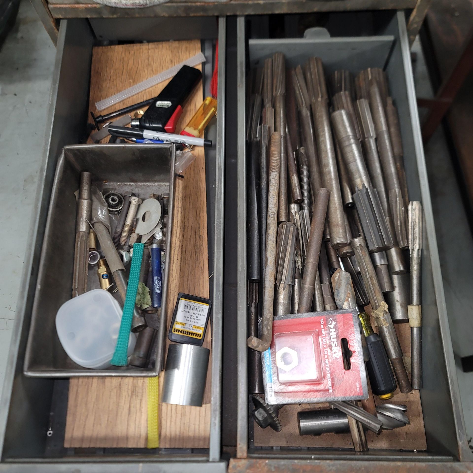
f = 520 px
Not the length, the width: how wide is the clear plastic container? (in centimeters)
approximately 8.9cm
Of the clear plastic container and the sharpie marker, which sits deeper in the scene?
the sharpie marker
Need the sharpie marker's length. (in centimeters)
approximately 14.2cm
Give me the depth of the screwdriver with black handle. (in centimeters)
approximately 61.7cm
